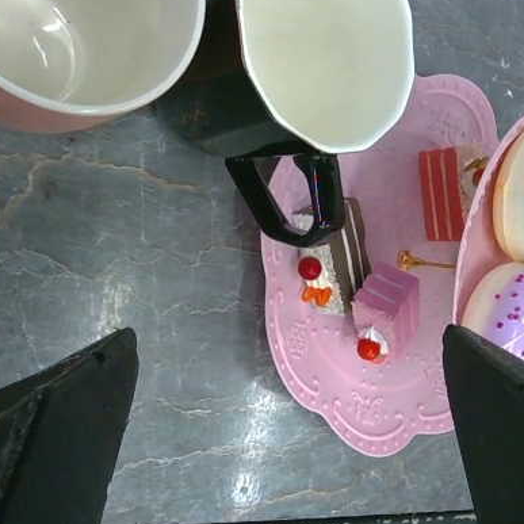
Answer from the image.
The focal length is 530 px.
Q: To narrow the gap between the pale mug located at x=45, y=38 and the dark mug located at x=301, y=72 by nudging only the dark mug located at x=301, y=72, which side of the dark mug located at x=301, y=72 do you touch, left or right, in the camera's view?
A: Right
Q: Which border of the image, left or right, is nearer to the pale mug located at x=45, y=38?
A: Left
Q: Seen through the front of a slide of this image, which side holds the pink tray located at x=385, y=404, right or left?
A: Right
